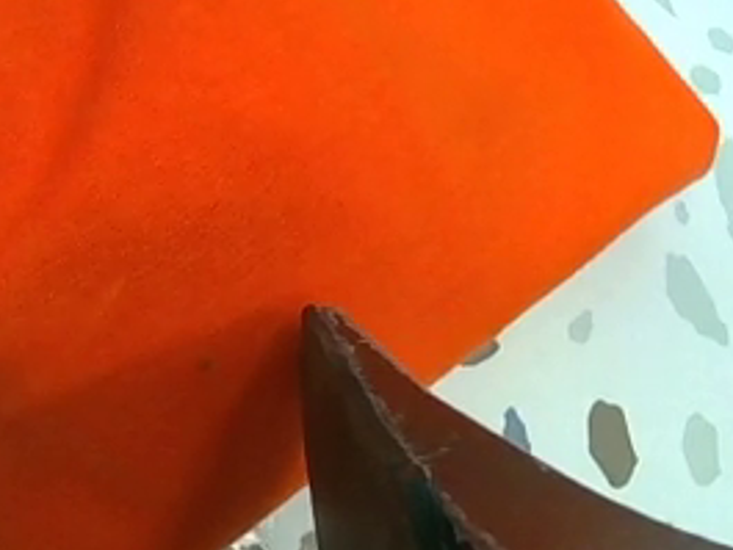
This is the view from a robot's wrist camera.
(1) Which is closer to the camera if you compare the spot at pixel (87, 380) and the spot at pixel (468, 136)?
Solution: The spot at pixel (87, 380).
(2) how far away is the spot at pixel (690, 67) from the camera in this shot
[centimeters]
Solution: Roughly 27.1 cm.
(3) If I'm looking through this camera, how far away is the spot at pixel (197, 252)? [centimeters]
Solution: Roughly 15.9 cm.
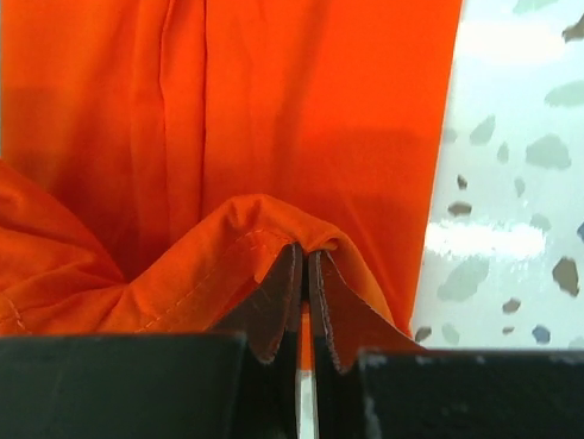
(4) Which is closer to the camera if you compare the spot at pixel (402, 106) and the spot at pixel (345, 313)?
Solution: The spot at pixel (345, 313).
(5) how far away is the spot at pixel (258, 232) from the camera in this shot
[centimeters]
Solution: Roughly 15.9 cm.
(6) If I'm looking through this camera, how far away is the spot at pixel (192, 361)? [centimeters]
Solution: Roughly 3.4 cm.
